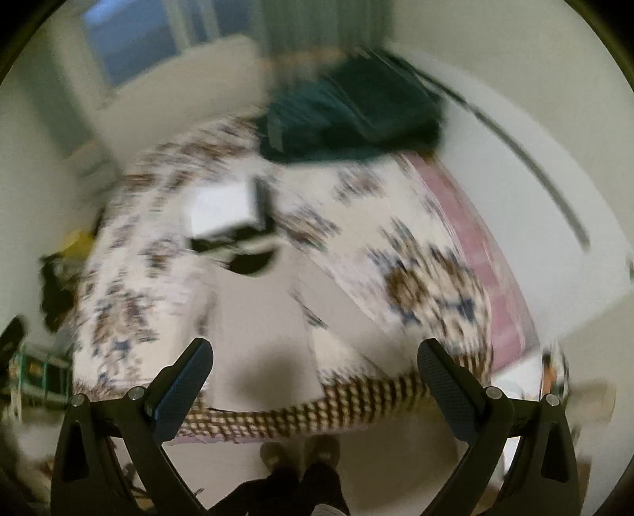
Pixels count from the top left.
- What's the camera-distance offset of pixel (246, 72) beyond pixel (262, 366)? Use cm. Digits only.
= 60.6
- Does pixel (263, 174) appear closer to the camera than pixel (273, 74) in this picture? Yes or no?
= Yes
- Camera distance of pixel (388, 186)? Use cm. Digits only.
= 87.2
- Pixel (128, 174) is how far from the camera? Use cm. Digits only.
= 109.7
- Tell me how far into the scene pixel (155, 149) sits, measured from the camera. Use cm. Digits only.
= 116.6
